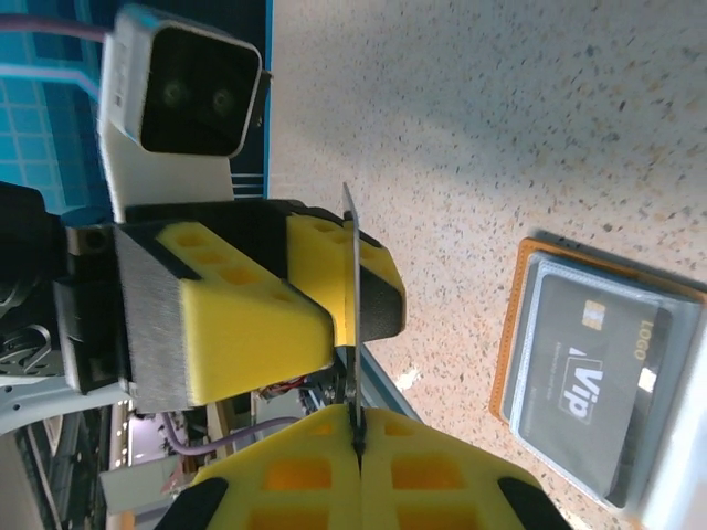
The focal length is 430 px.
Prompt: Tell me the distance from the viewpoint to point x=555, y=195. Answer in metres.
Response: About 0.203 metres from the camera.

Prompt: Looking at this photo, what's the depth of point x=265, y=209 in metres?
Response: It's about 0.177 metres away.

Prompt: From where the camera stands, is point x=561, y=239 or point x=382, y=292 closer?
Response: Point x=382, y=292 sits closer.

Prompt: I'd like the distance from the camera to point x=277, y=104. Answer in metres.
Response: The camera is 0.603 metres from point x=277, y=104.

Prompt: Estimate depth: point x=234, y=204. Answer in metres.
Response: That's 0.173 metres.

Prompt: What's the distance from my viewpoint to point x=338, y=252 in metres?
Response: Looks like 0.154 metres.

